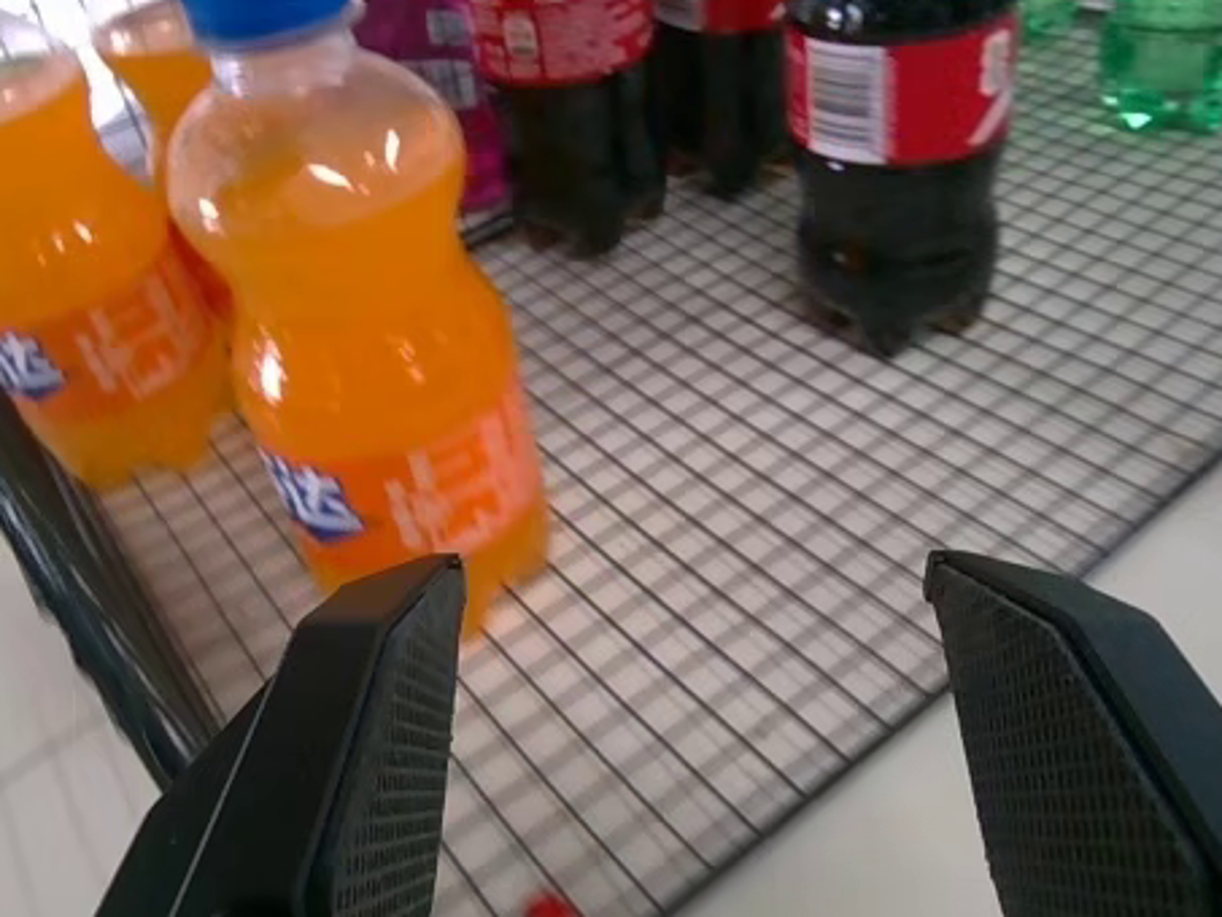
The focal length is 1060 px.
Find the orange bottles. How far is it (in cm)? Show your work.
Location: (341, 341)
Opposite edges: (233, 313), (458, 238)
Size in pixels = √((458 − 233)² + (313 − 238)²) = 237 px
Physical size ≈ 4.8 cm
Depth = focal length × physical size / size in pixels = 1060 × 4.8 / 237 = 21.5 cm
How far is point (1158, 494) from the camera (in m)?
0.264
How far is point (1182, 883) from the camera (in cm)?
6.1
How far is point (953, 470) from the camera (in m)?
0.282
